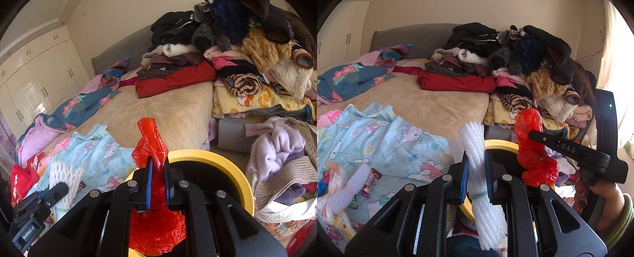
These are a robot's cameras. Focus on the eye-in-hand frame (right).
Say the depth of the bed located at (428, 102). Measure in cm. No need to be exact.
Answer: 56 cm
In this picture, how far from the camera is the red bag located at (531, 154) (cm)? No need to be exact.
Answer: 20 cm
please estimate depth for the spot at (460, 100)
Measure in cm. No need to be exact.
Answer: 64 cm
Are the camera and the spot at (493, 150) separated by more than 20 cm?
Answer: Yes
